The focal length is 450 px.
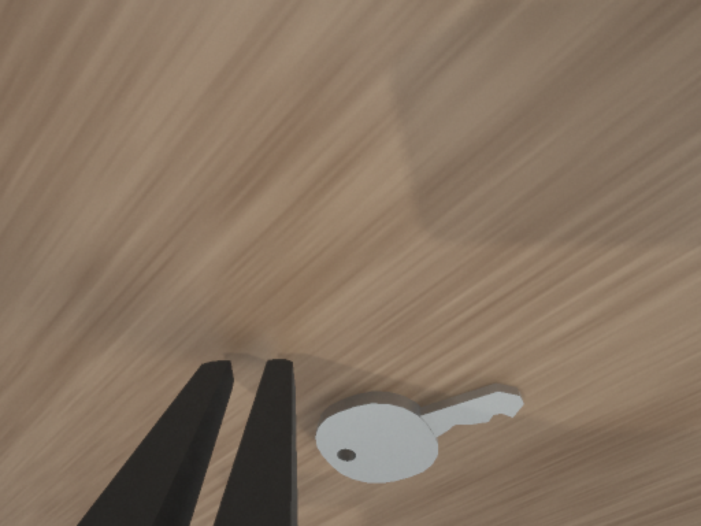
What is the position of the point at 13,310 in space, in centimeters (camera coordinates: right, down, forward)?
(-6.2, 0.9, 8.4)

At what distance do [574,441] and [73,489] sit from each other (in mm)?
118

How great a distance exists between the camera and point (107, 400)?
0.313 ft

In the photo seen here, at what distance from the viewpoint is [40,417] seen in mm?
100

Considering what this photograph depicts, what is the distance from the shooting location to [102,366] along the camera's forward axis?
0.295 ft

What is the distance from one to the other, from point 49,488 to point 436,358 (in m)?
0.104

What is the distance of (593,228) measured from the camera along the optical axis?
67mm

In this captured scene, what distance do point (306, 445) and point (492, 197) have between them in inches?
2.59

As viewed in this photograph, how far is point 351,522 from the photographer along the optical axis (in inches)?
4.40

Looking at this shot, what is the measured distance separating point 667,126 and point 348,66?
0.138 ft

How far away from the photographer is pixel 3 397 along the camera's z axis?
0.320ft

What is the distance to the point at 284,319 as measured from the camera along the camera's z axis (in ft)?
0.264

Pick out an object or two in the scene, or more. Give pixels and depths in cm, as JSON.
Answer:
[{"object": "key", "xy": [401, 429], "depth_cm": 8.8}]

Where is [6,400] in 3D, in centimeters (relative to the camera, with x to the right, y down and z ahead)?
(-7.4, 3.0, 9.8)

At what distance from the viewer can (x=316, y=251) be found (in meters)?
0.073
